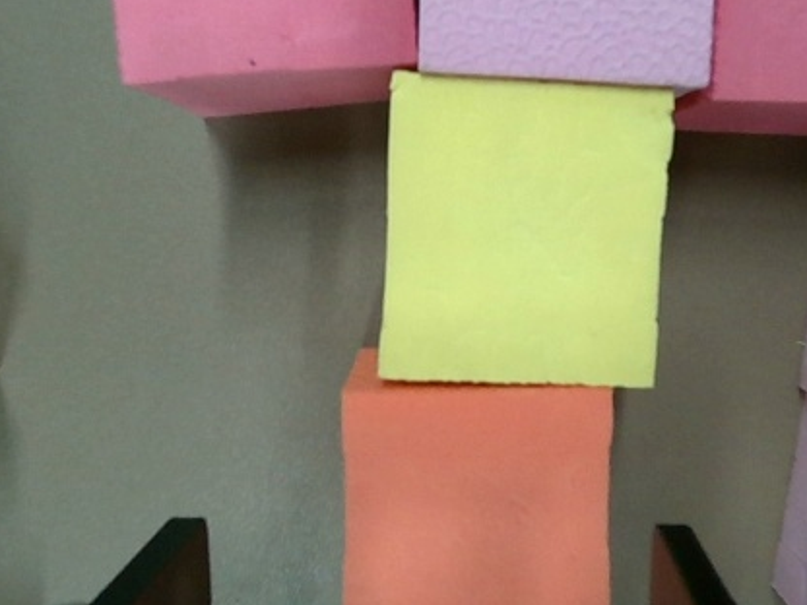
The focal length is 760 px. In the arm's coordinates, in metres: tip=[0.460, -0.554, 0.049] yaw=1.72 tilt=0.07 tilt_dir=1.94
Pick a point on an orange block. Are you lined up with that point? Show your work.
Orange block: at (474, 512)
Spot straight below the gripper: (432, 563)
Gap right in the picture ≈ 0.009 m
Gap up in the picture ≈ 0.012 m
Picture right, in the arm's axes = (cos(yaw), sin(yaw)) = (cos(1.72), sin(1.72)) = (-0.149, 0.989)
Picture up, in the arm's axes = (-sin(yaw), cos(yaw)) = (-0.989, -0.149)
Move = gap right × picture right + gap up × picture up = 0.009 × (-0.149, 0.989) + 0.012 × (-0.989, -0.149) = (-0.013, 0.007) m
Goal = tip + move = (0.460, -0.554) + (-0.013, 0.007) = (0.447, -0.547) m
Distance to move = √((-0.013)² + 0.007²) = 0.015 m
Lined up (within 0.02 m)? 0.015 < 0.02, so yes
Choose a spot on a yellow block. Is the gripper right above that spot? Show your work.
Yellow block: at (528, 227)
Spot straight below the gripper: (432, 563)
Gap right in the picture ≈ 0.022 m
Gap up in the picture ≈ 0.073 m
Picture right, in the arm's axes = (cos(yaw), sin(yaw)) = (cos(1.72), sin(1.72)) = (-0.149, 0.989)
Picture up, in the arm's axes = (-sin(yaw), cos(yaw)) = (-0.989, -0.149)
Move = gap right × picture right + gap up × picture up = 0.022 × (-0.149, 0.989) + 0.073 × (-0.989, -0.149) = (-0.075, 0.011) m
Goal = tip + move = (0.460, -0.554) + (-0.075, 0.011) = (0.385, -0.543) m
Distance to move = √((-0.075)² + 0.011²) = 0.076 m
Lined up (within 0.02 m)? 0.076 ≥ 0.02, so no
